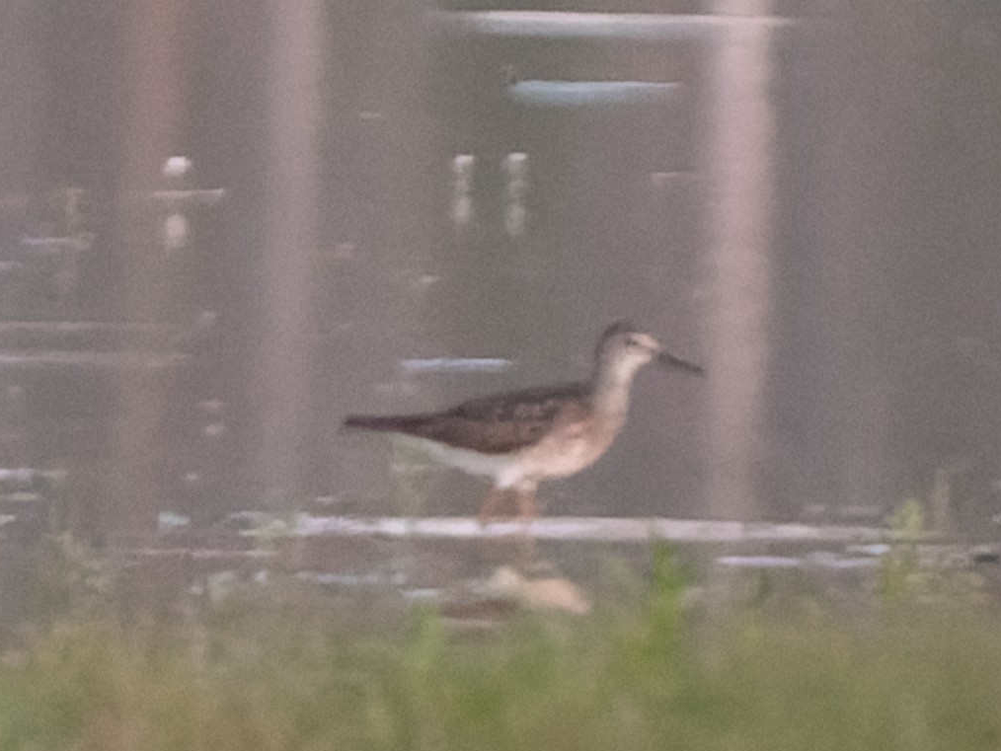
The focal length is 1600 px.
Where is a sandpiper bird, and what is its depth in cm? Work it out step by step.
Pixel: (535, 421)
Opposite edges: (346, 425), (695, 365)
Size in the image = sqrt((695 - 346)**2 + (425 - 365)**2) = 354 px
Real size ~ 23.0 cm
Distance = focal length * real size / size in the image = 1600 * 23.0 / 354 = 104.0 cm
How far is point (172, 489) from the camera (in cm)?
105.4
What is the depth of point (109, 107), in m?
1.060
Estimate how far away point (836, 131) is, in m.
1.070
